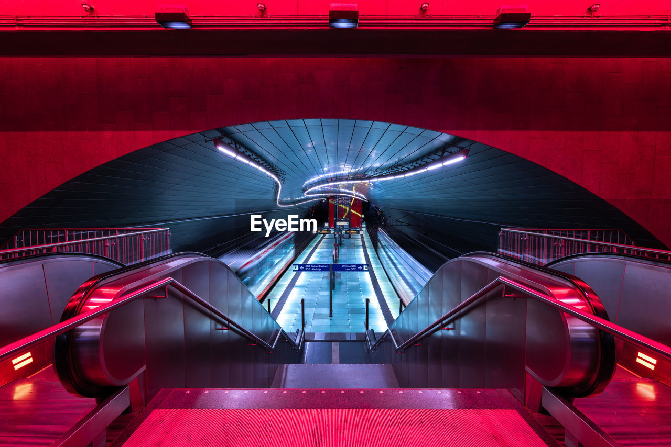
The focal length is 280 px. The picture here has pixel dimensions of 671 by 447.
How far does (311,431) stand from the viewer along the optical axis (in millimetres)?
1574

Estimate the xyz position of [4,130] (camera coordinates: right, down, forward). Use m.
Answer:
(-6.28, -1.78, 5.25)

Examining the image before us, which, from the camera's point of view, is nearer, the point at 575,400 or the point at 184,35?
the point at 575,400

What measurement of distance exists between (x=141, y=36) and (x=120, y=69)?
1299 mm

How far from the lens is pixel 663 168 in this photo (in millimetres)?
5242

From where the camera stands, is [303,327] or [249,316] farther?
[303,327]

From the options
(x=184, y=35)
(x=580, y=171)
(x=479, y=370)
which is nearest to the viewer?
(x=479, y=370)

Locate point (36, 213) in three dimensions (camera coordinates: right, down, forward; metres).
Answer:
(-6.19, -0.21, 5.72)

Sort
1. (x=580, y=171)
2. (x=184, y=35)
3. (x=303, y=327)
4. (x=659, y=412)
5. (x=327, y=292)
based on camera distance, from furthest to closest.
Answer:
(x=327, y=292) > (x=303, y=327) > (x=580, y=171) > (x=184, y=35) > (x=659, y=412)

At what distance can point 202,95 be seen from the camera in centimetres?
533

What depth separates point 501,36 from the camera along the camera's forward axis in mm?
4391

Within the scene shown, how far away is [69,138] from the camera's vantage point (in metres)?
5.27

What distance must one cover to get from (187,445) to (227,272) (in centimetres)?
283

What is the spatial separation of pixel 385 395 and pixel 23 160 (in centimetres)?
750

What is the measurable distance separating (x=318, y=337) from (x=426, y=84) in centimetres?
805

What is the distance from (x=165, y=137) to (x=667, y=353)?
21.5 ft

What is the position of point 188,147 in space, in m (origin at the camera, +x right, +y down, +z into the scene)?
(-3.33, -1.71, 6.26)

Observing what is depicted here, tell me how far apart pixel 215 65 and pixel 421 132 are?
173 inches

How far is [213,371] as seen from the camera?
3.23m

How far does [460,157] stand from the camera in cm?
692

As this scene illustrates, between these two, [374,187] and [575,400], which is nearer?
[575,400]

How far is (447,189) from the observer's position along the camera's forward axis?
37.7 feet

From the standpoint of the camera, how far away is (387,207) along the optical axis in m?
30.8
